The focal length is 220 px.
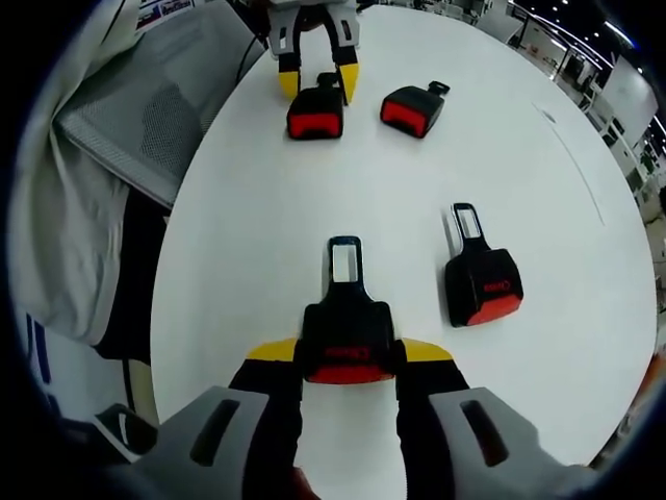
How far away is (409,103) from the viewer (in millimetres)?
171

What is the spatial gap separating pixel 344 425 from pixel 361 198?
0.163 meters

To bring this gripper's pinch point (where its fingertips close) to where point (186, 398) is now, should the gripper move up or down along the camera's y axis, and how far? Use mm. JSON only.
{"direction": "down", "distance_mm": 51}

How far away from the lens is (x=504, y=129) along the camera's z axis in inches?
8.65

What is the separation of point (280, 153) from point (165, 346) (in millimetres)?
198

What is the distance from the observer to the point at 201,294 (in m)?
0.140

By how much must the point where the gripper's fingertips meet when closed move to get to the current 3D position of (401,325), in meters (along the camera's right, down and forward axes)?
(0.036, -0.013, 0.006)

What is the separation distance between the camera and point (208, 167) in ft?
0.618

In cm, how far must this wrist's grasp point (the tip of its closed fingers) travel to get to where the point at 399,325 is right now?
3.8

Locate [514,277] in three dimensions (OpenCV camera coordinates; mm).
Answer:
(118, 19, 113)

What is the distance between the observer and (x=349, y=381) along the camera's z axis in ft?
0.332

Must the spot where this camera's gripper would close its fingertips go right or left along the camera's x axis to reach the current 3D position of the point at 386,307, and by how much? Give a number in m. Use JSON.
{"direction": "right", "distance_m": 0.024}

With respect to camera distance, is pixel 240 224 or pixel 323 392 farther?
pixel 240 224

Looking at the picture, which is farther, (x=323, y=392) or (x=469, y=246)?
(x=469, y=246)

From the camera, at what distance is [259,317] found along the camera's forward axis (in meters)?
0.134

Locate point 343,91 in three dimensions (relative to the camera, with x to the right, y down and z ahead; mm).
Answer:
(6, -176, 200)

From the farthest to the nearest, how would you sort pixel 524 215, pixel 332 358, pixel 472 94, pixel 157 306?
pixel 472 94 > pixel 524 215 > pixel 157 306 > pixel 332 358

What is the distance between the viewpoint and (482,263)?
12.2cm

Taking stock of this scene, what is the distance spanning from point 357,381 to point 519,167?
289 mm

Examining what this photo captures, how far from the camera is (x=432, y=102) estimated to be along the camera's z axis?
0.176 m

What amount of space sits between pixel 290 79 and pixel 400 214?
181mm

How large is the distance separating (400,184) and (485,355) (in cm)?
15.1

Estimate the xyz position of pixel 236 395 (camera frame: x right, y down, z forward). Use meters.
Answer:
(-0.035, 0.050, 0.057)

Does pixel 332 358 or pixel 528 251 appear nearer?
pixel 332 358

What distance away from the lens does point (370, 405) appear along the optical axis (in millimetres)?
112

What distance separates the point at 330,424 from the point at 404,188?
0.602 ft

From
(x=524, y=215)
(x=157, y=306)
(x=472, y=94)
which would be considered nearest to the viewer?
(x=157, y=306)
